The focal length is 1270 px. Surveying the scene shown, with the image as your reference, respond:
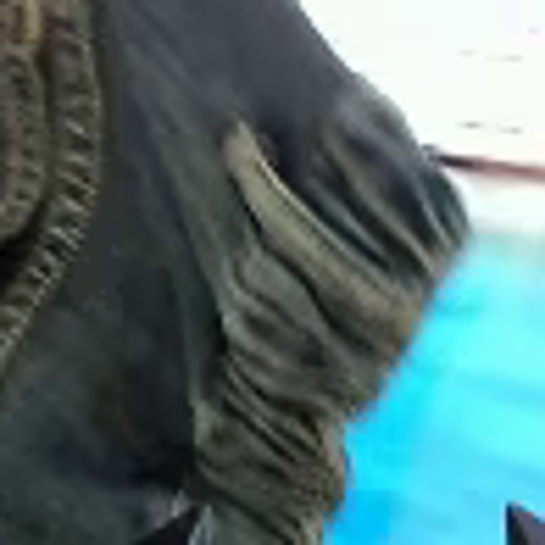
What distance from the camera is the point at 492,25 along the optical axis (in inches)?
10.69

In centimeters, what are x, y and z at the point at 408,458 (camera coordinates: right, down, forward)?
(3.1, 4.2, 28.3)

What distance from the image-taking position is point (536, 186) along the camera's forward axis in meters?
0.269

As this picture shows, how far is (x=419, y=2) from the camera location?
10.93 inches

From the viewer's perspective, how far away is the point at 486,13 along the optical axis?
0.893 feet

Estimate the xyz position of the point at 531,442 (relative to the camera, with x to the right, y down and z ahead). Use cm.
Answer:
(5.6, 3.7, 27.2)

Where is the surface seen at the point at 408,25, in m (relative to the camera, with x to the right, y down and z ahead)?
(0.029, -0.053, 0.279)

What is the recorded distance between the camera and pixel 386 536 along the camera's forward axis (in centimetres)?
28.6

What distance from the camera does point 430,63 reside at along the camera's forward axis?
0.908ft

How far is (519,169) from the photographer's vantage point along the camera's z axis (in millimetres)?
270

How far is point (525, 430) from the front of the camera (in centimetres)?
27.2

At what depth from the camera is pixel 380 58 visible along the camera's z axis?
28.1 centimetres
